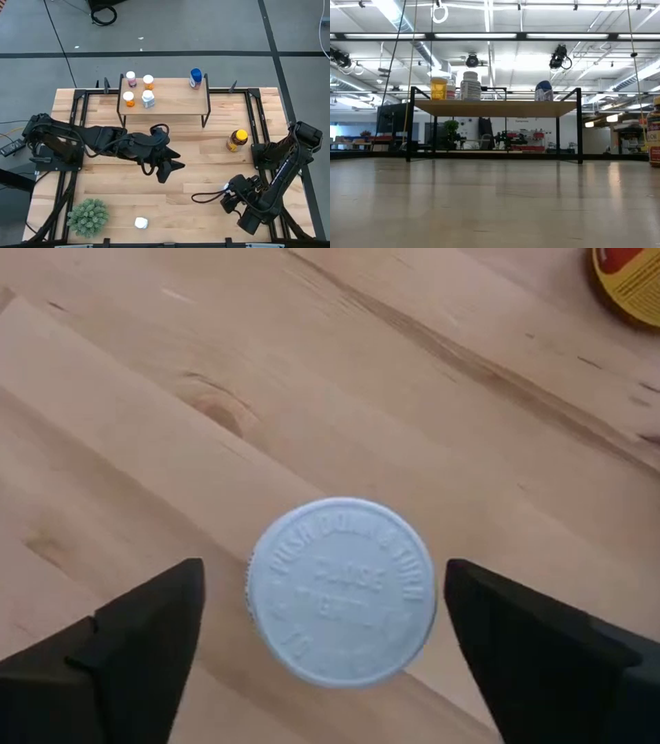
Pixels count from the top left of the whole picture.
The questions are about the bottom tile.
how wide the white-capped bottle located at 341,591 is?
approximately 4.2 cm
